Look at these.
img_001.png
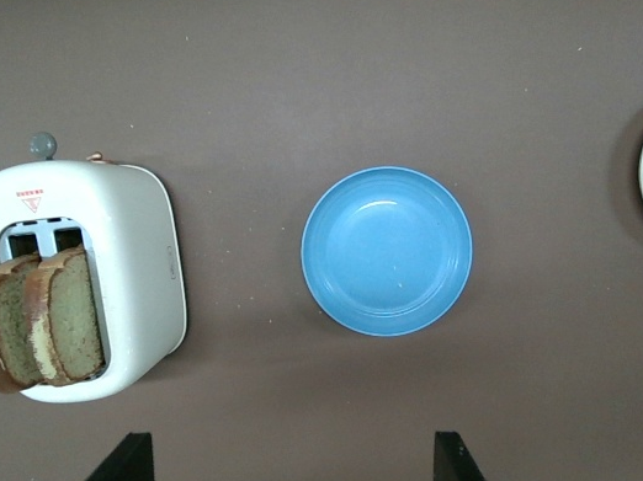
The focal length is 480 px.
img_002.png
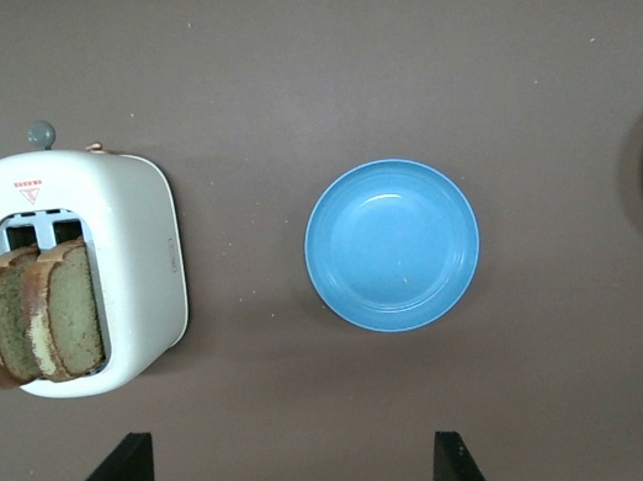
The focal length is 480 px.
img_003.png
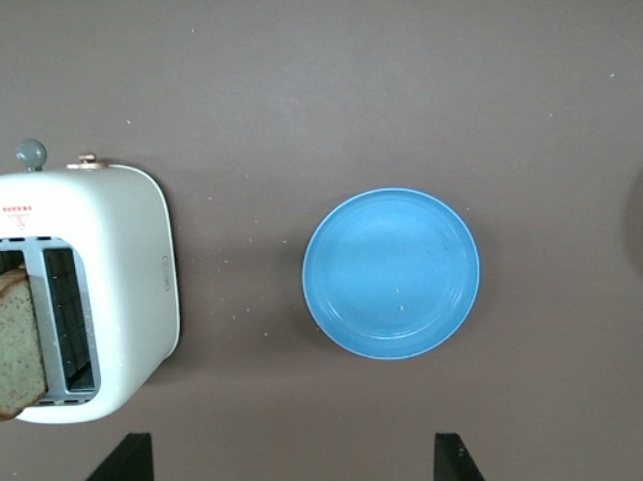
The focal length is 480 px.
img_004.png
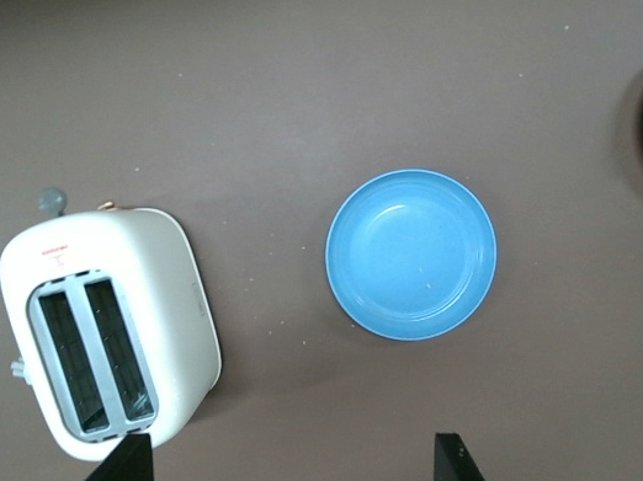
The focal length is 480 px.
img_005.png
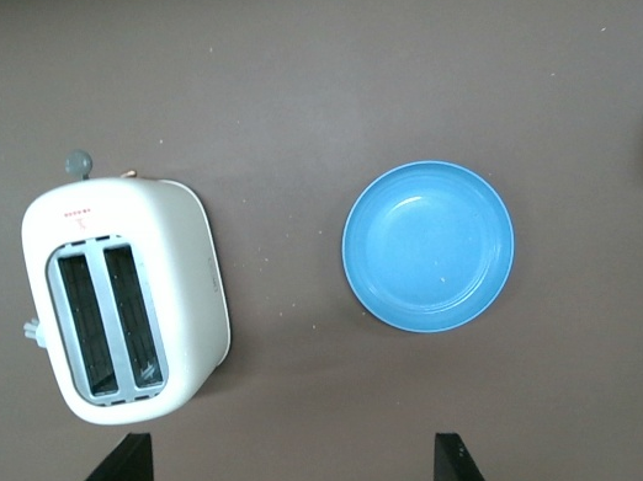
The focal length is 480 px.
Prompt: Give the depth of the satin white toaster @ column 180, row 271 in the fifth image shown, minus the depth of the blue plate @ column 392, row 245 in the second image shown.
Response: -12.8 cm

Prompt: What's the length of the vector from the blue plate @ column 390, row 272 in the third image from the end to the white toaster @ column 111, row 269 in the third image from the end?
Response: roughly 29.7 cm

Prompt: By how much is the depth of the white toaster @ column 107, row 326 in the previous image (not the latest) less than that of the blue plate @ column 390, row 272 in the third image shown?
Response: 11.6 cm

